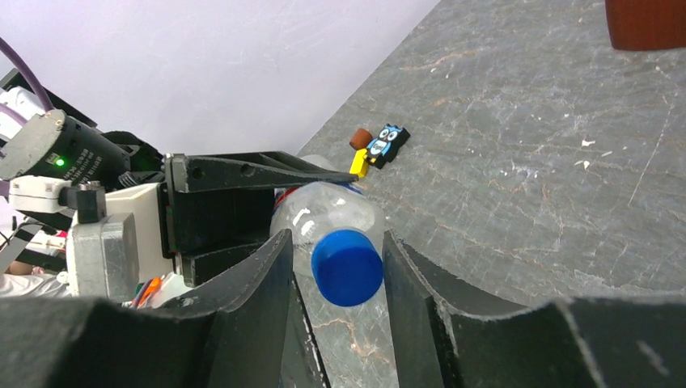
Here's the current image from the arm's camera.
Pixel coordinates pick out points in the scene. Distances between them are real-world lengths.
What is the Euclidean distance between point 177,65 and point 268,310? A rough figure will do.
727 millimetres
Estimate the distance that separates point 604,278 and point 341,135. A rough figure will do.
493 millimetres
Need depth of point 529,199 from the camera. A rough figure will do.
333 millimetres
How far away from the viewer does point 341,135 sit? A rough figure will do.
674 millimetres
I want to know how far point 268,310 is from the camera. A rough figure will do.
99 millimetres
